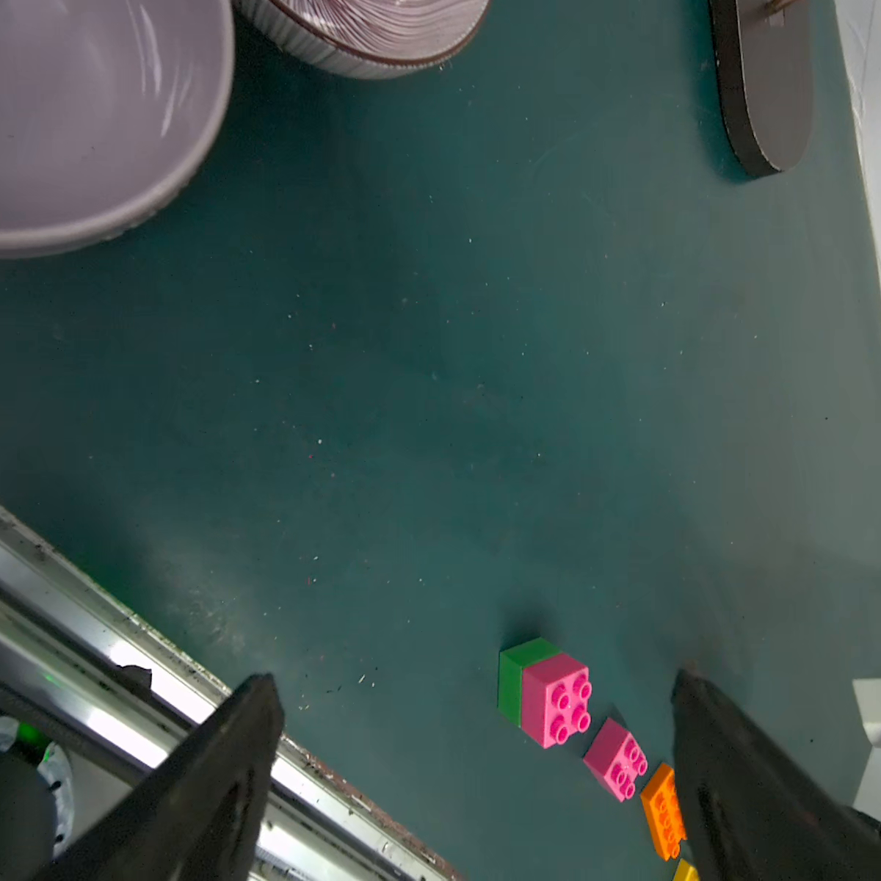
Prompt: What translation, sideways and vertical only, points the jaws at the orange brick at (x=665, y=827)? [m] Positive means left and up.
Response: -0.142, -0.339

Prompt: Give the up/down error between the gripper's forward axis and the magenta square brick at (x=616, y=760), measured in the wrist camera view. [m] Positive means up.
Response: -0.238

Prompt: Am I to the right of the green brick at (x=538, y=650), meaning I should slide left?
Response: no

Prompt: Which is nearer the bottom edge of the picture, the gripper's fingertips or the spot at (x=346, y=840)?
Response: the spot at (x=346, y=840)

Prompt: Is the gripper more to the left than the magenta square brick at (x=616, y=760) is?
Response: yes

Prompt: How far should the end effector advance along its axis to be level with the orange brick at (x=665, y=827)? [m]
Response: 0.144

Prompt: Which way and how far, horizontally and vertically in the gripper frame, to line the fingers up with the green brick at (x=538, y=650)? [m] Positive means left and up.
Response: -0.033, -0.145

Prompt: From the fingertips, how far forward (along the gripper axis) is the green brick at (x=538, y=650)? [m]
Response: 0.135

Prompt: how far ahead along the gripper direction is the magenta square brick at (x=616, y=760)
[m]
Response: 0.132

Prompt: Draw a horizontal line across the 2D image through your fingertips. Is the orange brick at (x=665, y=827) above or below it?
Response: below

